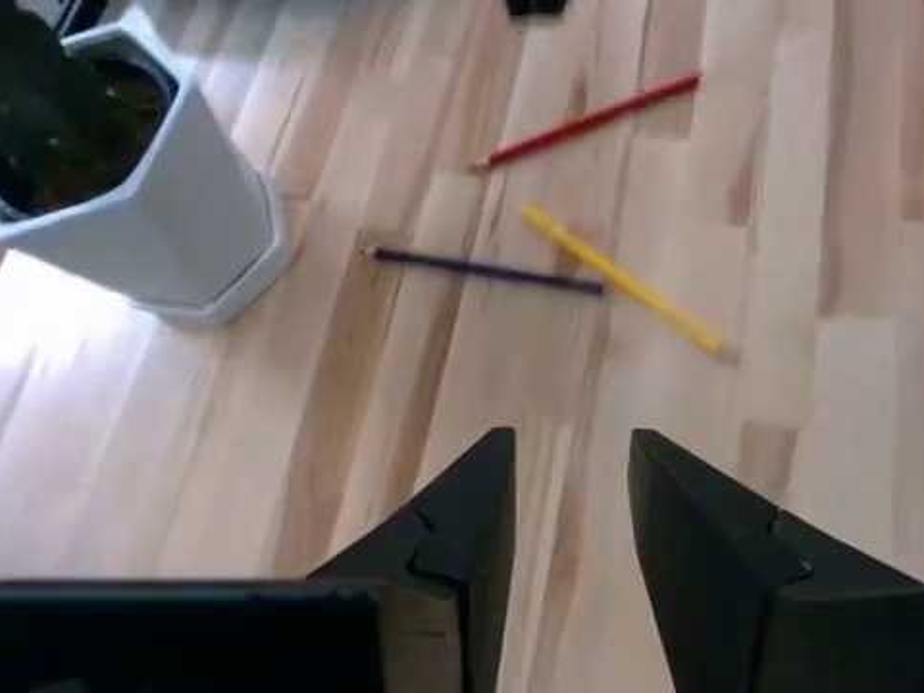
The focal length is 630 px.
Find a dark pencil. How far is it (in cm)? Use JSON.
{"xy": [387, 253], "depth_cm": 43.5}
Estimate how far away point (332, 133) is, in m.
0.483
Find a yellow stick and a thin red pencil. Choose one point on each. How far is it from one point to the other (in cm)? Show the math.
Yellow stick: pixel (686, 324), depth ≈ 38.6 cm
Thin red pencil: pixel (668, 89), depth ≈ 44.2 cm
Difference across the image ≈ 17.0 cm
Depth difference = 44.2 - 38.6 = 5.6 cm
Distance = √(difference across the image² + depth difference²) = √(17.0² + 5.6²) = 17.9 cm
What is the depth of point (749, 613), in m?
0.064
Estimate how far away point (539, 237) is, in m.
0.423
